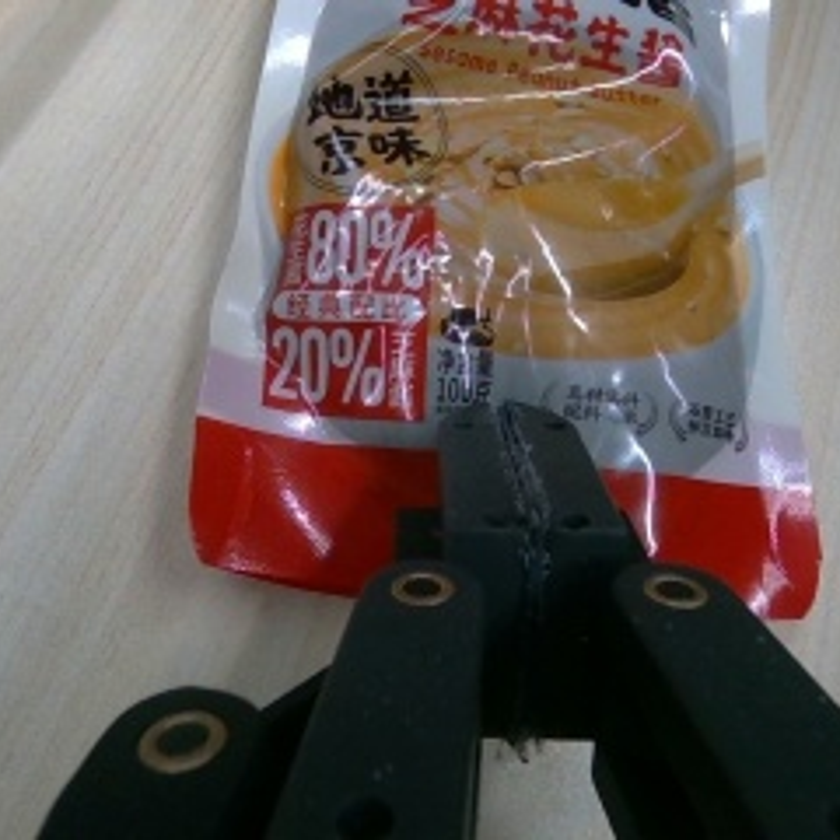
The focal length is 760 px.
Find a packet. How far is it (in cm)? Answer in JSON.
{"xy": [498, 250], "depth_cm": 11.1}
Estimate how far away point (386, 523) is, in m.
0.090
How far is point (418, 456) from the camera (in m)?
0.093
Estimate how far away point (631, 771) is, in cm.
6.7
